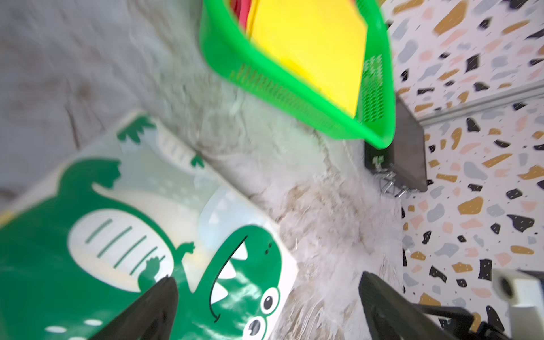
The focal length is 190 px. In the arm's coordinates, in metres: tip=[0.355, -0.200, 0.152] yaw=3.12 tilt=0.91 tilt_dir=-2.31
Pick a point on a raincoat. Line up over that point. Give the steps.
Raincoat: pixel (118, 220)
Where the gripper would land: (202, 253)
Gap right in the picture ≈ -0.059 m
Gap up in the picture ≈ 0.028 m
Picture right, in the arm's axes = (cos(yaw), sin(yaw)) = (cos(3.12), sin(3.12)) = (-1.000, 0.022)
Picture up, in the arm's axes = (-sin(yaw), cos(yaw)) = (-0.022, -1.000)
Move = gap right × picture right + gap up × picture up = -0.059 × (-1.000, 0.022) + 0.028 × (-0.022, -1.000) = (0.058, -0.029) m
New position = tip + move = (0.355, -0.200) + (0.058, -0.029) = (0.413, -0.229) m
Length of the move = √(0.058² + (-0.029)²) = 0.065 m
Lined up to begin with (within 0.02 m)? 0.065 ≥ 0.02, so no
